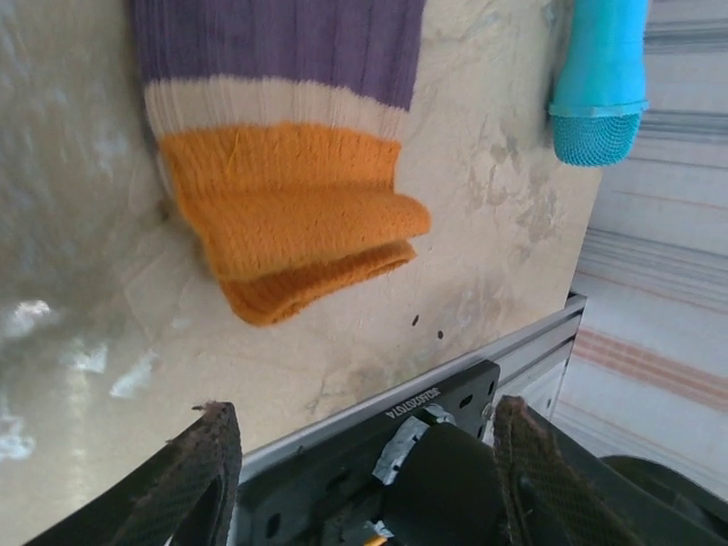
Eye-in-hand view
Work out how far the spot at (x=438, y=173) is from the camera's viewpoint. Report lengths in cm.
20 cm
farther from camera: the spot at (x=420, y=324) than the spot at (x=193, y=41)?
yes
The spot at (x=389, y=424) and the spot at (x=185, y=272): which one is nearer to the camera?
the spot at (x=185, y=272)
